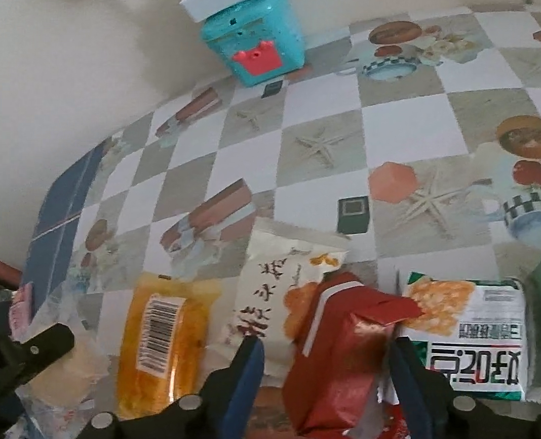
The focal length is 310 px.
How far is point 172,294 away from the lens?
18.4cm

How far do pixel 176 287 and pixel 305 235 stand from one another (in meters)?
0.09

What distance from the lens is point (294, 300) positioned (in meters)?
0.15

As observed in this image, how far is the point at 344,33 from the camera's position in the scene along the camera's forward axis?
0.926ft

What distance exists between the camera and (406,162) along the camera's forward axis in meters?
0.18

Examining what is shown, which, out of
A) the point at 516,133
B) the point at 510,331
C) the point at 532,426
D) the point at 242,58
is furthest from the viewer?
the point at 242,58

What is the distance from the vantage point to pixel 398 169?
179 millimetres

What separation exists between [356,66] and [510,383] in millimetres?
262

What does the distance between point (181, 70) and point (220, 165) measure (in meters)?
0.19

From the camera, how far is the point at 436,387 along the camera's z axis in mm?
69

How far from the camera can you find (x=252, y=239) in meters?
0.19

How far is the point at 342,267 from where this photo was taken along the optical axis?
6.64 inches

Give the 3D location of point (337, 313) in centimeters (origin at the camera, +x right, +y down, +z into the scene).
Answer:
(2.6, 3.7, 11.6)

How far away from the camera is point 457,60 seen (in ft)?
0.65

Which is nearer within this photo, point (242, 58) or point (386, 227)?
point (386, 227)

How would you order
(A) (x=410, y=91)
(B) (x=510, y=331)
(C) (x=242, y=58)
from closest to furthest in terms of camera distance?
(B) (x=510, y=331) < (A) (x=410, y=91) < (C) (x=242, y=58)

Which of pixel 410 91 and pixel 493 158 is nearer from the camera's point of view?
pixel 493 158

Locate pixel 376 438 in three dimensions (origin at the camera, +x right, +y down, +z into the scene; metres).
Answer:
(0.045, 0.100, 0.110)

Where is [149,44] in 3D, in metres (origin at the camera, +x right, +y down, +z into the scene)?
(-0.158, -0.220, 0.324)

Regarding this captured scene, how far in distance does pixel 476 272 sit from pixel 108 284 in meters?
0.31

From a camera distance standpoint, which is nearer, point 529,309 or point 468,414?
point 468,414

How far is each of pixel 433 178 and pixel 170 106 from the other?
333mm

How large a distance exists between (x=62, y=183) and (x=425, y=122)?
610mm
